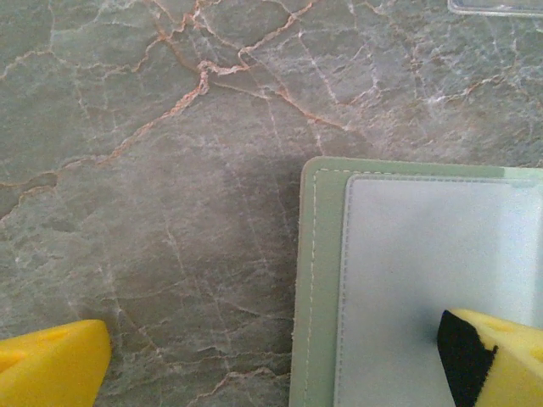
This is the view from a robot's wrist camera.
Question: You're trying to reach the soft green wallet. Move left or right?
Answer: right

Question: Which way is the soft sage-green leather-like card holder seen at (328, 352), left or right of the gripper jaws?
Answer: right

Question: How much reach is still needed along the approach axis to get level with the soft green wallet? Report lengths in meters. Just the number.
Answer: 0.019

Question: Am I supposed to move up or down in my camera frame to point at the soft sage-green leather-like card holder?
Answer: down

